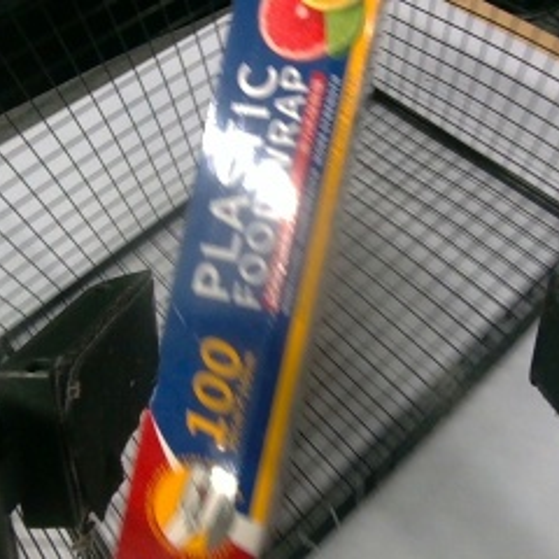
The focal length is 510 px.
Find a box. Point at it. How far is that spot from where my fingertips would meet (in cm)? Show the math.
Where the fingertips would meet: at (335, 308), depth ~ 11.2 cm
Box: at (269, 289), depth ~ 17.6 cm
Forward = object depth - fingertip depth = 17.6 - 11.2 = 6.4 cm
Right of the fingertips ~ -1.8 cm
Down from the fingertips ~ -0.3 cm
Straight-line distance = sqrt(forward**2 + right**2 + down**2) = sqrt(6.4**2 + (-1.8)**2 + (-0.3)**2) = 6.7 cm
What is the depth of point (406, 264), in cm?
30.1
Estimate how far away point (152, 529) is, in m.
0.180
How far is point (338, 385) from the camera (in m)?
0.270
